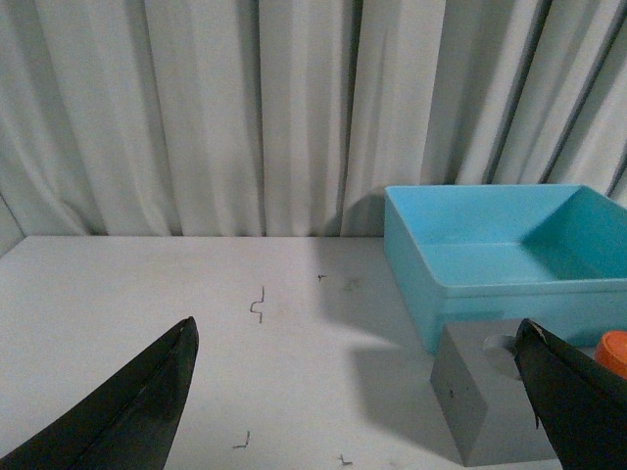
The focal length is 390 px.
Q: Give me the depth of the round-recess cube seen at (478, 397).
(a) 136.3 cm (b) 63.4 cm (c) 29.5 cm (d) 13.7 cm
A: c
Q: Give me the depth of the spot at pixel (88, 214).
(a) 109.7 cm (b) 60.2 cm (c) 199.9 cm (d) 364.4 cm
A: b
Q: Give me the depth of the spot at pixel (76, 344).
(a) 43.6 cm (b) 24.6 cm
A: a
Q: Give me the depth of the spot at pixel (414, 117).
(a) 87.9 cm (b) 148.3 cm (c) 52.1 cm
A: c
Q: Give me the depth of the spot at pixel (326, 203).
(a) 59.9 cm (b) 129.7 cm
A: a
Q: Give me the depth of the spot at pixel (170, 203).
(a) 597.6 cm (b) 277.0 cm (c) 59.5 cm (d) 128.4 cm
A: c
